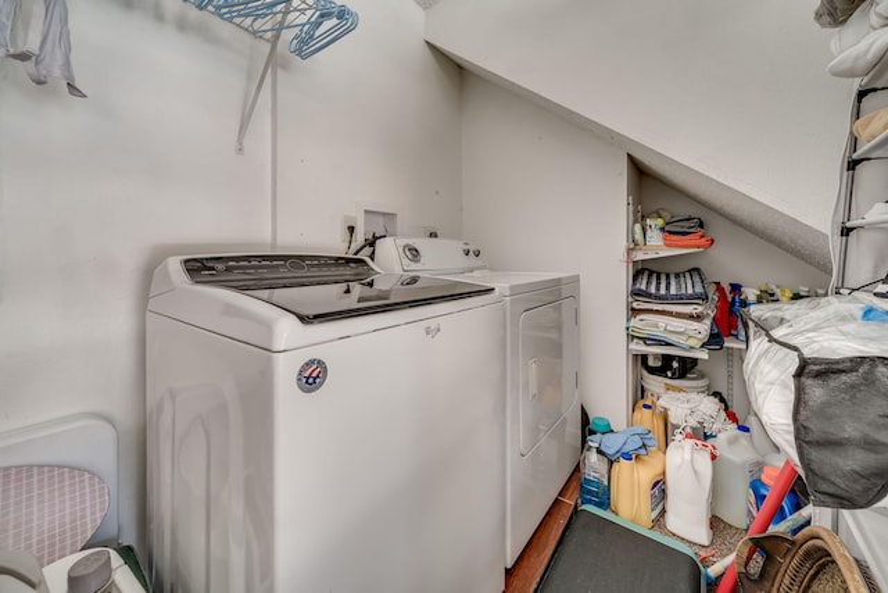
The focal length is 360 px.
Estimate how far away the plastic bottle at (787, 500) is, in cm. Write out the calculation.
Edge pixels: (774, 466), (774, 525)
Physical span ≈ 26.4 cm
Apparent span = 525 − 466 = 59 px
Distance from the camera = focal length × physical span ÷ apparent span = 360 × 26.4 ÷ 59 = 161.1 cm
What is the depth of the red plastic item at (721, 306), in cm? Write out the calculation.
Edge pixels: (720, 282), (723, 337)
Physical span ≈ 34.4 cm
Apparent span = √((723 − 720)² + (337 − 282)²) = 55 px
Distance from the camera = focal length × physical span ÷ apparent span = 360 × 34.4 ÷ 55 = 225.2 cm
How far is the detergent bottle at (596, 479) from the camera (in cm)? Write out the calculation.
Edge pixels: (595, 442), (594, 507)
Physical span ≈ 34.8 cm
Apparent span = √((595 − 594)² + (507 − 442)²) = 65 px
Distance from the camera = focal length × physical span ÷ apparent span = 360 × 34.8 ÷ 65 = 192.7 cm
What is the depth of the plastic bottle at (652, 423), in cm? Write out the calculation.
Edge pixels: (632, 408), (667, 441)
Physical span ≈ 29.2 cm
Apparent span = √((667 − 632)² + (441 − 408)²) = 48 px
Distance from the camera = focal length × physical span ÷ apparent span = 360 × 29.2 ÷ 48 = 219.0 cm
